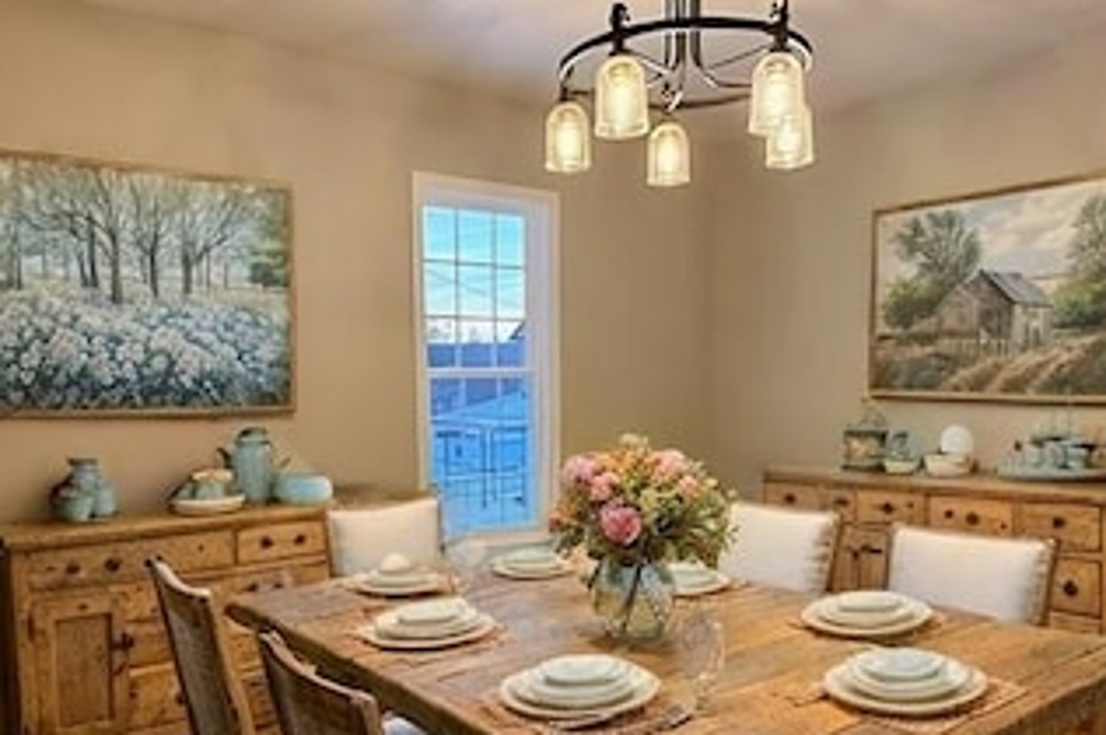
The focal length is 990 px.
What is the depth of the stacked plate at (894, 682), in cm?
172.8
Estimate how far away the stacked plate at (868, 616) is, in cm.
218.4
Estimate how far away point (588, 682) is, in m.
1.73
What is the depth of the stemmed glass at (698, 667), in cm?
203.5
